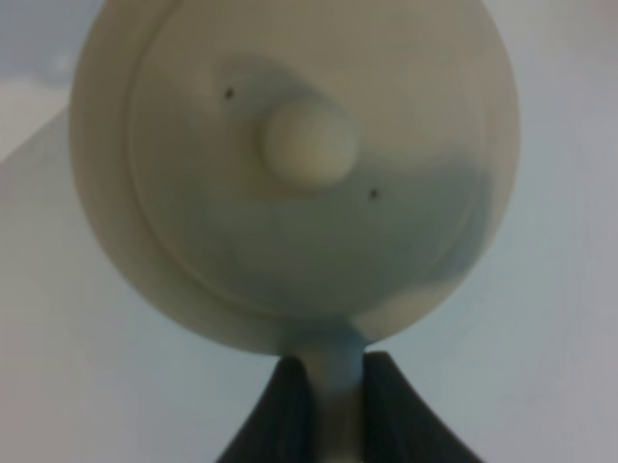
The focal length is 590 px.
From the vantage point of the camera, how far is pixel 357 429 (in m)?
0.111

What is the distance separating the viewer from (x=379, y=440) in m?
0.093

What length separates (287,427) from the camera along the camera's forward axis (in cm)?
8.8

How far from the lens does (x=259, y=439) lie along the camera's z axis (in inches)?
3.39

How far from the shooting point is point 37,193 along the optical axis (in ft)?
0.947

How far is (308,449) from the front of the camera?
0.331ft

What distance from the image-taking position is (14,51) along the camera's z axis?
0.215 meters

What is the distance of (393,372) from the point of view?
107 millimetres

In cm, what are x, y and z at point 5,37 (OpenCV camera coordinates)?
(-10.6, -6.8, 20.5)

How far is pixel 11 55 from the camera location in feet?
0.707
